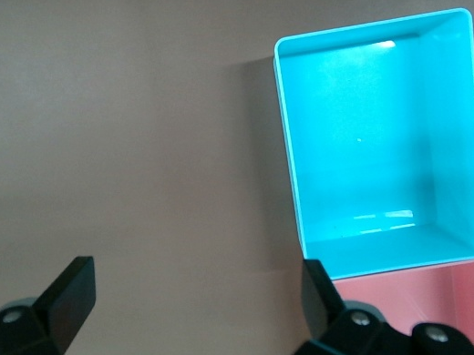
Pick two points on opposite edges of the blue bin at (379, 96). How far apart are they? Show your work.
Physical size ~ 32.6 cm
Edges: (370, 23), (405, 268)
Apparent size = sqrt((405 - 370)**2 + (268 - 23)**2) = 247 px
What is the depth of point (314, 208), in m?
0.563
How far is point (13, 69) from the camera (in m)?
0.543
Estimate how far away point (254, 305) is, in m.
0.578
